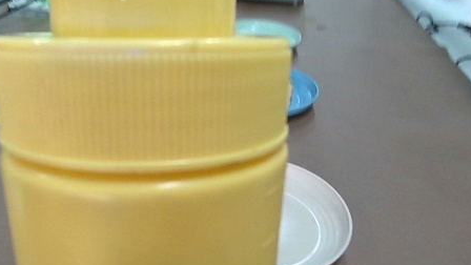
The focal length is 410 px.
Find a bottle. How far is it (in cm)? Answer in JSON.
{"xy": [143, 113], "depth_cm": 6.8}
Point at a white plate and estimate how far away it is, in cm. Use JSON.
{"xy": [316, 223], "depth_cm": 46.6}
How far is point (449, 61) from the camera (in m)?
0.91
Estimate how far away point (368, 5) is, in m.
1.27
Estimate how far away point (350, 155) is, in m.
0.59
